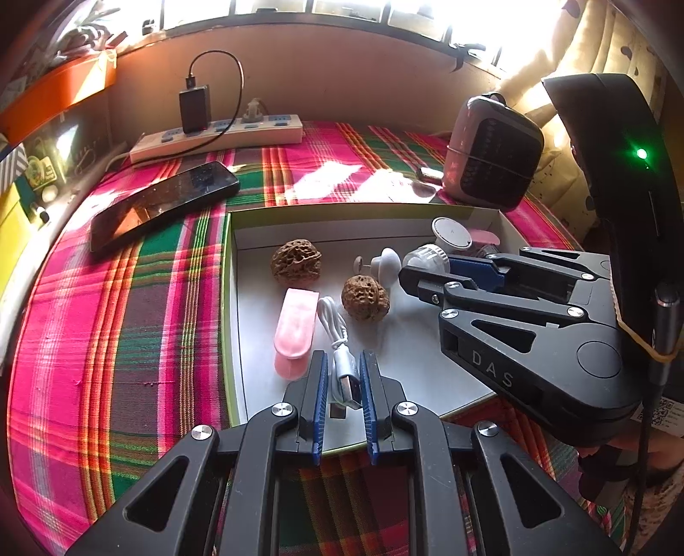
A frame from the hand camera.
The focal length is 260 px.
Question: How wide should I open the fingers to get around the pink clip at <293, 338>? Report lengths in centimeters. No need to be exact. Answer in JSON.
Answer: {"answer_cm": 2}

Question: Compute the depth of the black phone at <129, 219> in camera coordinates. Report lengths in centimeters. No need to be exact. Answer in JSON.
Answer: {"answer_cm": 18}

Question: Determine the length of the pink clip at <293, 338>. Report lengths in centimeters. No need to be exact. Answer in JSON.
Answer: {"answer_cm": 5}

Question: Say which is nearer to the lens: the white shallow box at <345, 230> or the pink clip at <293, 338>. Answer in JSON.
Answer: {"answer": "pink clip"}

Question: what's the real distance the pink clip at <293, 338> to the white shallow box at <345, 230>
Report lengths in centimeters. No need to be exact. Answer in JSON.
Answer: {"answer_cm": 10}

